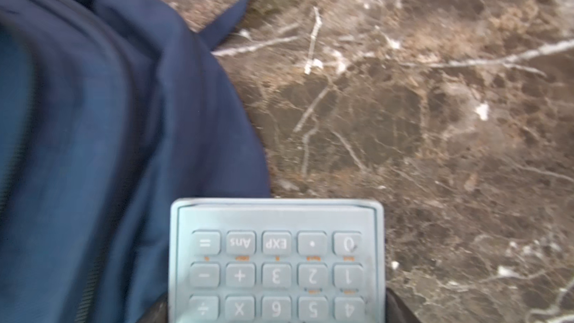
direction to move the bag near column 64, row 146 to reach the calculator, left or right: right
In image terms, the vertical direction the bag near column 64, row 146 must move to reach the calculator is down.
